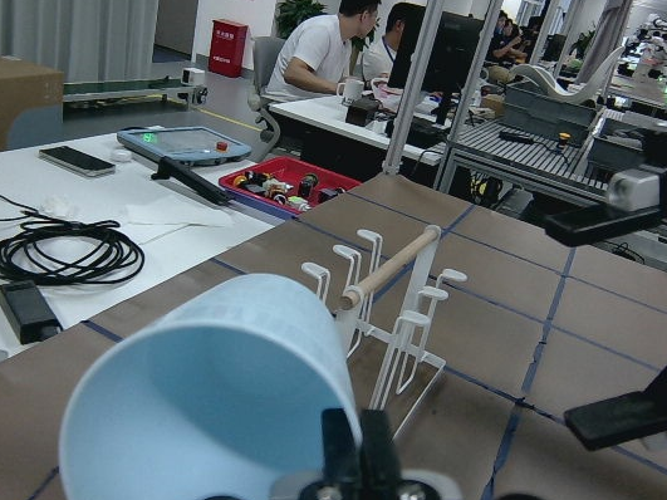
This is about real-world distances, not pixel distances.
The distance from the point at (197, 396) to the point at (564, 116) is 2412 mm.
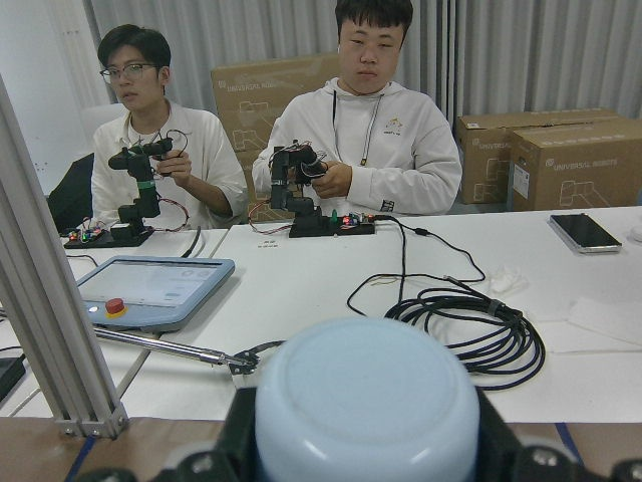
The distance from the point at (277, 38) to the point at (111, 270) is 2451 mm.
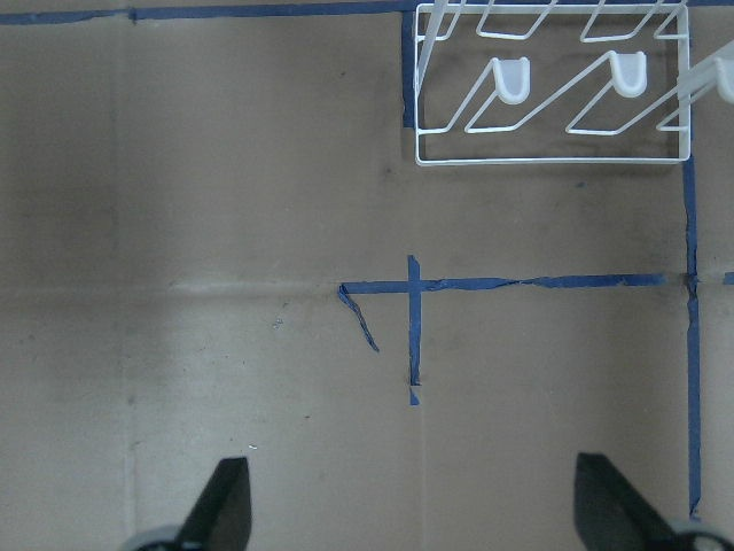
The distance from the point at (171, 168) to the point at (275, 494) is 293 mm.
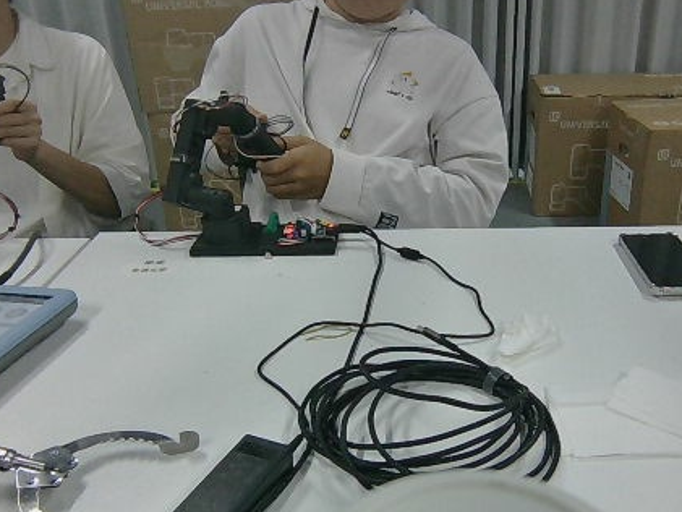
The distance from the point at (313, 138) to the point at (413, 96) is 181 mm.
